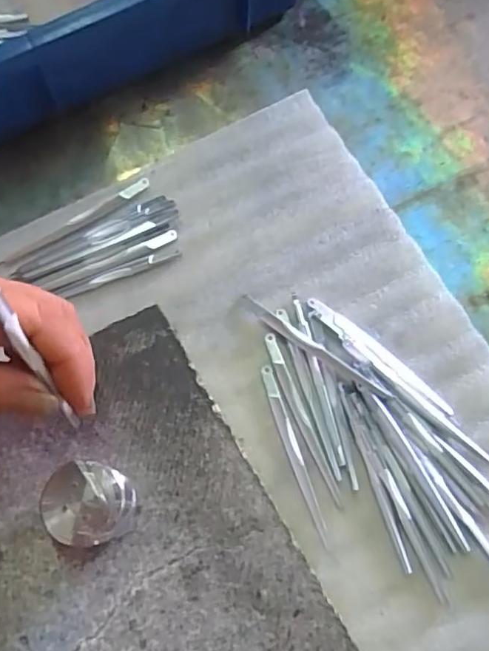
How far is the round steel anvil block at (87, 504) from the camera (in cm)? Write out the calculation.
Edges: (39, 504), (137, 504)
Real span ≈ 4.1 cm
Apparent span = 137 - 39 = 98 px
Focal length ≈ 560 px
Distance = focal length · real span / apparent span = 560 · 4.1 / 98 = 23.4 cm
